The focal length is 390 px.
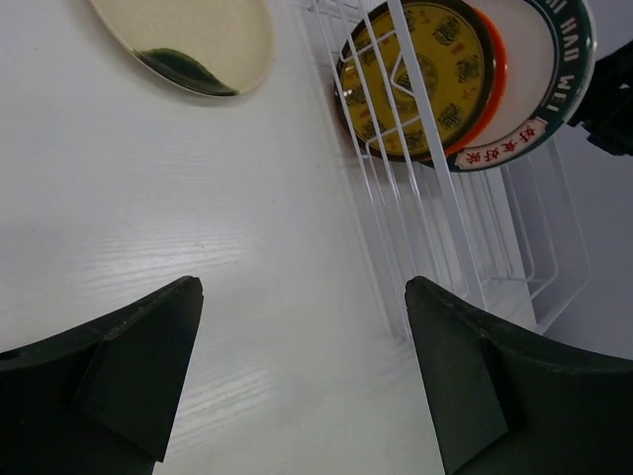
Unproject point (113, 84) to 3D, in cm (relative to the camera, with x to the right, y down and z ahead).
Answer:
(-13.8, -10.6, 25.6)

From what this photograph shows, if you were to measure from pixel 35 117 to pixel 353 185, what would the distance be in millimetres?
267

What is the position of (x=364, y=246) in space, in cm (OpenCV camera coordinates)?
(4.6, 0.4, 39.3)

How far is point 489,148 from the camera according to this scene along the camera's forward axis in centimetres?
38.3

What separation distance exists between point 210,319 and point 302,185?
5.76 inches

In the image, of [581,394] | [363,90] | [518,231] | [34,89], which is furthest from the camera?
[518,231]

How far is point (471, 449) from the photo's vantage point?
0.302ft

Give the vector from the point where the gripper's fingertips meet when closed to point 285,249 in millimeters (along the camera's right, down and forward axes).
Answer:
(-23, -11, 176)

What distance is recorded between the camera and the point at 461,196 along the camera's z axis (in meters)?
0.546

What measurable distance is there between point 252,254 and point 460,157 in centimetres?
23.9

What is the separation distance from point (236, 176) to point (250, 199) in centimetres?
2.1

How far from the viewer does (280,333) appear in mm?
307

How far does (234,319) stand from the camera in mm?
283

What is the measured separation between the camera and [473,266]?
0.300m

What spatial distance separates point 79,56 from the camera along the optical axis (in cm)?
24.5

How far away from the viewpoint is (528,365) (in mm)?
67

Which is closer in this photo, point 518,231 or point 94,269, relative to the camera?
point 94,269

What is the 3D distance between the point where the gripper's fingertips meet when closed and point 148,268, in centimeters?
14.5

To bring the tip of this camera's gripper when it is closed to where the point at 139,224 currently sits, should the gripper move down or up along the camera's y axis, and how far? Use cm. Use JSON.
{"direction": "up", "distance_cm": 2.9}

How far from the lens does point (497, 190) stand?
63.5cm

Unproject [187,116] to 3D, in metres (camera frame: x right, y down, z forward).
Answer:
(-0.099, -0.095, 0.288)

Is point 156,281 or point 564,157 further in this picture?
point 564,157

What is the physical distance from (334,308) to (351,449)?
12.2 cm

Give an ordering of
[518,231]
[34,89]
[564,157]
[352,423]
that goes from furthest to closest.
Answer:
[518,231]
[564,157]
[352,423]
[34,89]

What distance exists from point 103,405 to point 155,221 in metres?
0.192

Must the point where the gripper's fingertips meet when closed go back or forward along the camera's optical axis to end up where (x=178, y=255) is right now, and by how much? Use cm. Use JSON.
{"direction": "forward", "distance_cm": 11.5}

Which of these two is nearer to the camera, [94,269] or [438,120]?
[94,269]
